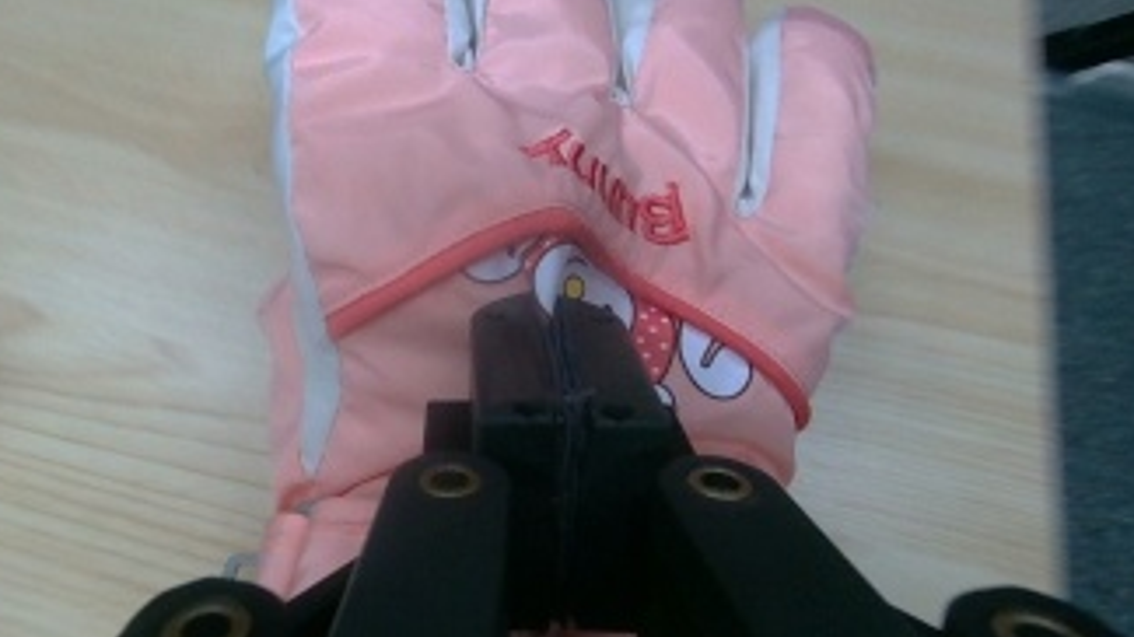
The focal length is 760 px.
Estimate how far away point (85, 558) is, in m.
0.151
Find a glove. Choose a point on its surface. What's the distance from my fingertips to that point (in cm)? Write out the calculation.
Where the fingertips would meet: pixel (524, 372), depth ≈ 11.2 cm
Glove: pixel (551, 138), depth ≈ 12.2 cm
Forward = object depth − fingertip depth = 12.2 − 11.2 = 1.0 cm
Right of the fingertips ≈ 0.5 cm
Down from the fingertips ≈ -3.7 cm
Distance = √(forward² + right² + down²) = √(1.0² + 0.5² + (-3.7)²) = 3.9 cm
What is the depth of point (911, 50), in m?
0.212
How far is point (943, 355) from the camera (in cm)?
17.2
